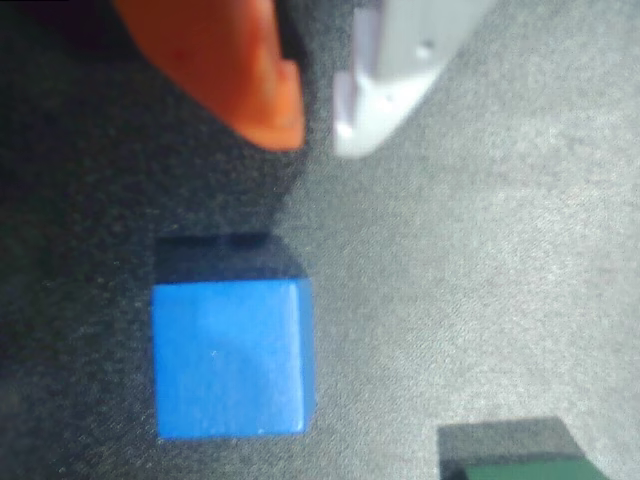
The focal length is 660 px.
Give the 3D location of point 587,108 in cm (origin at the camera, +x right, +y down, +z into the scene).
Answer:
(4.4, -2.3, 11.7)

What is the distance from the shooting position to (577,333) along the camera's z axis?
0.388 feet

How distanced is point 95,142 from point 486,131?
0.238 feet

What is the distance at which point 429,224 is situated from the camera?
0.119m

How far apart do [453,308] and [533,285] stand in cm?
1.5

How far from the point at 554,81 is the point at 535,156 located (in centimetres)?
1.4

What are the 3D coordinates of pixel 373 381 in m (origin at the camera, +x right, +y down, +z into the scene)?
(0.006, 0.027, 0.121)

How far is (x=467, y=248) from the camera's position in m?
0.118

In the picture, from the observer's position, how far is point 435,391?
0.120 meters

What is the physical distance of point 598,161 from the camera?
0.117 m

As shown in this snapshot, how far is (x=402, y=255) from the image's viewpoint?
0.120 meters

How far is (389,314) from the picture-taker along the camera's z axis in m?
0.120

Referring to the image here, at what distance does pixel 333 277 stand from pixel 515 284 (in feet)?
0.109

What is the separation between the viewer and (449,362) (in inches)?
4.73

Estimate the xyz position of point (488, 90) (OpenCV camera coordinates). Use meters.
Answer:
(0.026, -0.027, 0.118)

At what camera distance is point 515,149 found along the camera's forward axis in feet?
0.386

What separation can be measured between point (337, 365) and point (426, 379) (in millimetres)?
17
